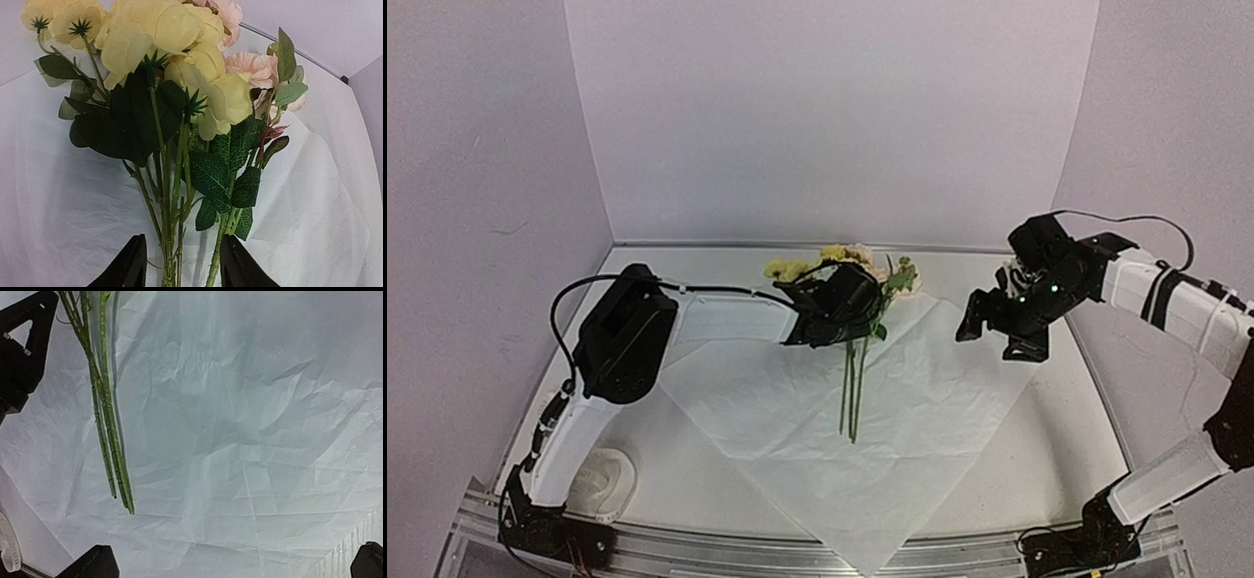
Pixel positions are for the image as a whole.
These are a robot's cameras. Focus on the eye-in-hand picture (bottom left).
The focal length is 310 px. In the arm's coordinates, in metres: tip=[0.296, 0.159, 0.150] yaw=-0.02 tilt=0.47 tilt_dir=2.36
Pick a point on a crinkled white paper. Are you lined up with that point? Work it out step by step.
Crinkled white paper: at (312, 374)
Going straight down, the gripper lands at: (305, 449)
Gap right in the image ~ 0.005 m
Gap up in the image ~ 0.058 m
Image right, in the arm's axes = (cos(yaw), sin(yaw)) = (cos(-0.02), sin(-0.02)) = (1.000, -0.020)
Image up, in the arm's axes = (-sin(yaw), cos(yaw)) = (0.020, 1.000)
Move = gap right * image right + gap up * image up = 0.005 * (1.000, -0.020) + 0.058 * (0.020, 1.000) = (0.006, 0.058) m
Goal = tip + move = (0.296, 0.159) + (0.006, 0.058) = (0.302, 0.217) m
Length of the move = sqrt(0.006**2 + 0.058**2) = 0.058 m
Lined up (within 0.02 m)? 0.058 >= 0.02, so no
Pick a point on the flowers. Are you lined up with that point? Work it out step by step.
Flowers: at (103, 366)
Going straight down, the gripper lands at: (305, 449)
Gap right in the image ~ -0.198 m
Gap up in the image ~ 0.069 m
Image right, in the arm's axes = (cos(yaw), sin(yaw)) = (cos(-0.02), sin(-0.02)) = (1.000, -0.020)
Image up, in the arm's axes = (-sin(yaw), cos(yaw)) = (0.020, 1.000)
Move = gap right * image right + gap up * image up = -0.198 * (1.000, -0.020) + 0.069 * (0.020, 1.000) = (-0.197, 0.073) m
Goal = tip + move = (0.296, 0.159) + (-0.197, 0.073) = (0.099, 0.232) m
Length of the move = sqrt((-0.197)**2 + 0.073**2) = 0.210 m
Lined up (within 0.02 m)? 0.210 >= 0.02, so no
